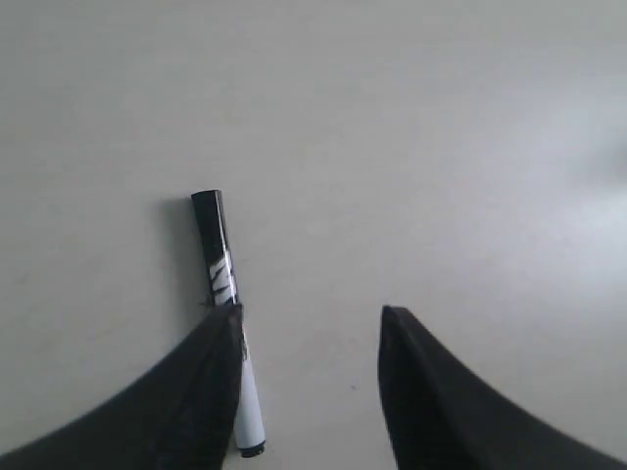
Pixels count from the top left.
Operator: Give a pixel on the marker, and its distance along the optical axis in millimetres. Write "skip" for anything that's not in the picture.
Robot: 222,284, 258 mm
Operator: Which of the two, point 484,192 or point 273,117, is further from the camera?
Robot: point 484,192
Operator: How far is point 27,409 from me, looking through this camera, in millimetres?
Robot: roughly 229 mm
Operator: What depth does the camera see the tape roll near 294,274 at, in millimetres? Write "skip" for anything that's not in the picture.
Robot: skip
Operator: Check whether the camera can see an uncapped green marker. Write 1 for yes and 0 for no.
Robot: 0
